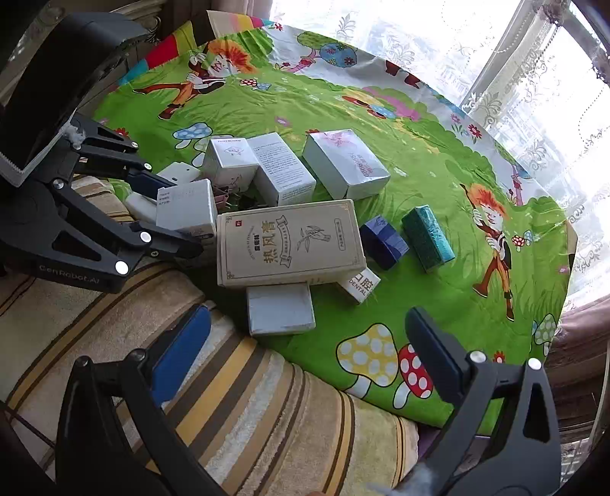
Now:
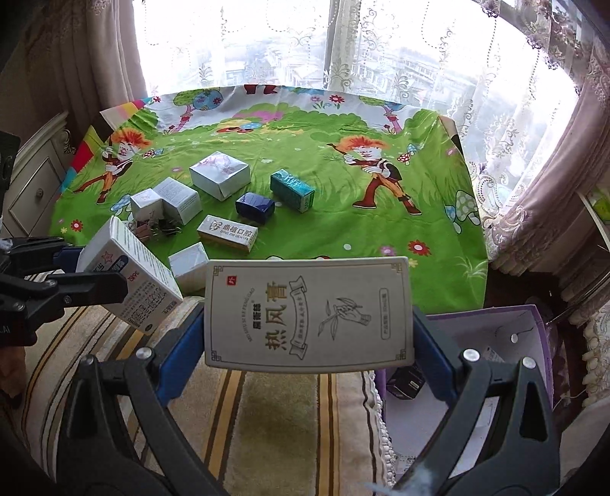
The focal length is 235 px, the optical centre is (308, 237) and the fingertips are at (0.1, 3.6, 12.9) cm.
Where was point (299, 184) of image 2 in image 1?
[442, 239]
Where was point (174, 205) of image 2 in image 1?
[275, 186]
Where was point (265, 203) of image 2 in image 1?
[399, 248]
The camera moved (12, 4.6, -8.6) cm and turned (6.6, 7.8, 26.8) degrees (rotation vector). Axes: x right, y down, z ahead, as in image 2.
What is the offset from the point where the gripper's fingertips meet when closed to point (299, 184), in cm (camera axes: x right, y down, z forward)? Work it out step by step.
Same point in image 1: (442, 239)
Lens distortion: too large to triangulate
Depth ≈ 32.9 cm
Right of the camera ≈ -1.4 cm
Down from the camera ≈ -7.5 cm
From the fingertips = (right, down, depth) − fingertips = (-1.4, -7.5, 32.9) − (0.1, 3.6, 12.9) = (-1.5, -11.1, 20.0) cm
Would closing now pinch that exact spot? no
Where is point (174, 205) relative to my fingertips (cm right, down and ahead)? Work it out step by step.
Same point in image 1: (275, 186)
Lens distortion: too large to triangulate
Depth ≈ 28.6 cm
Right of the camera ≈ -18.7 cm
Down from the camera ≈ -4.4 cm
From the fingertips = (right, down, depth) − fingertips = (-18.7, -4.4, 28.6) − (0.1, 3.6, 12.9) = (-18.8, -8.0, 15.7) cm
Would closing now pinch that exact spot? no
